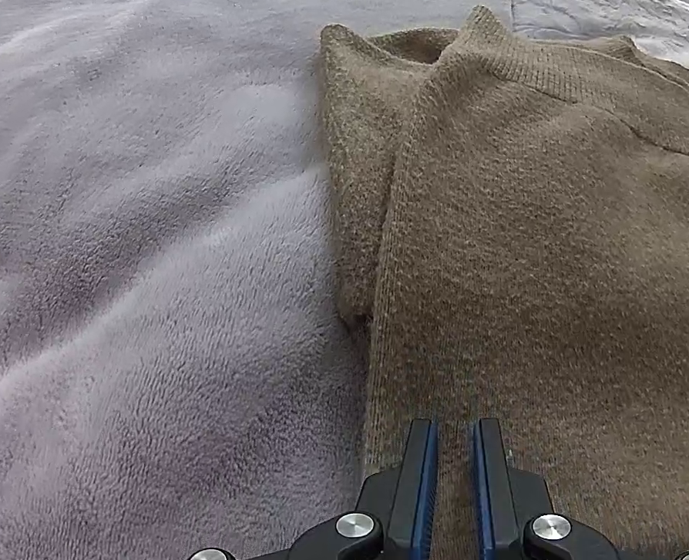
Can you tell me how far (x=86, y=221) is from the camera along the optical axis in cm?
15.0

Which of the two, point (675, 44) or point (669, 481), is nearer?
point (669, 481)

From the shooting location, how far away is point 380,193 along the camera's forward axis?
0.507 feet

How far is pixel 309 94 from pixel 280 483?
161 mm

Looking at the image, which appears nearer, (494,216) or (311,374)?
(311,374)

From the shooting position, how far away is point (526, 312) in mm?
137

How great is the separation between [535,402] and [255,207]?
0.362ft

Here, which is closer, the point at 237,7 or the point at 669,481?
the point at 669,481

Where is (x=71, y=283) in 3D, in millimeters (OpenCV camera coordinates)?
(-91, -1, 139)

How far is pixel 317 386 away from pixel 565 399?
0.072 meters

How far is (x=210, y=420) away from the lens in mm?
120

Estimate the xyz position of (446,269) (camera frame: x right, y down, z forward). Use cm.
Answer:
(3.0, -0.3, 14.1)

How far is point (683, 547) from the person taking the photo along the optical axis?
99 mm

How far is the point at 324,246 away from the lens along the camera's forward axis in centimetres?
15.2

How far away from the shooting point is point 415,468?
0.091m

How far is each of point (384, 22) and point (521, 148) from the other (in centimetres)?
13.4

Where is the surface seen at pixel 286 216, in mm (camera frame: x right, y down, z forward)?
(-20, -21, 158)

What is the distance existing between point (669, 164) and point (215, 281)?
0.671ft

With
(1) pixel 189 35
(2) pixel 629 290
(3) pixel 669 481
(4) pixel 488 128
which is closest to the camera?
(3) pixel 669 481

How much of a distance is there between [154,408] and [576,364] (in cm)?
12.3

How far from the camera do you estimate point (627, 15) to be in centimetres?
29.9

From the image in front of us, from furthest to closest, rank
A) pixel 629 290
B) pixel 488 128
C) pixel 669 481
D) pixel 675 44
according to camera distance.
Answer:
pixel 675 44
pixel 488 128
pixel 629 290
pixel 669 481

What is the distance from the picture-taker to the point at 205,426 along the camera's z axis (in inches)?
4.67
